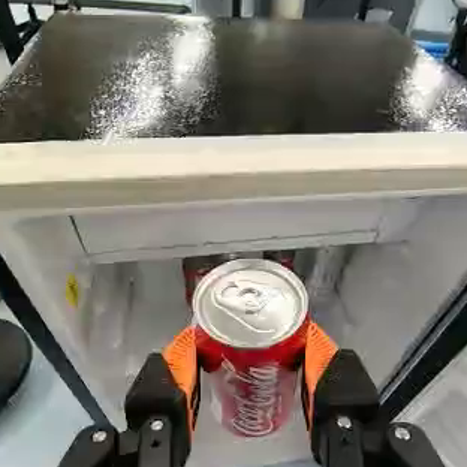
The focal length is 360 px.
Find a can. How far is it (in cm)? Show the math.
Location: (252, 319)
Edges: (198, 348), (303, 348)
Size in the image = 303 − 198 = 105 px
True size ≈ 4.8 cm
Distance from the camera = focal length × true size / size in the image = 360 × 4.8 / 105 = 16.5 cm
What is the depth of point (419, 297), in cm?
44.1
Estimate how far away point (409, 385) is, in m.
0.506
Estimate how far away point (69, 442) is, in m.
0.829
